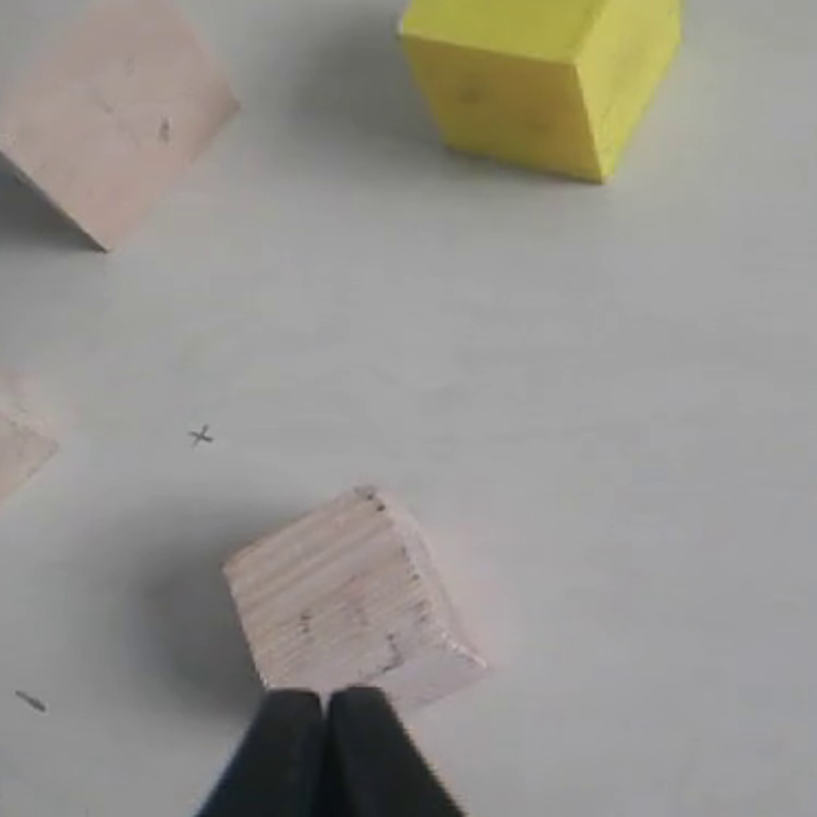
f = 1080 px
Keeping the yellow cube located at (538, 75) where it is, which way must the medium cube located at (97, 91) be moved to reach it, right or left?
right
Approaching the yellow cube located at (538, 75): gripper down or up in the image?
up
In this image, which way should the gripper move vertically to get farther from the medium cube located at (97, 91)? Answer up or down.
down
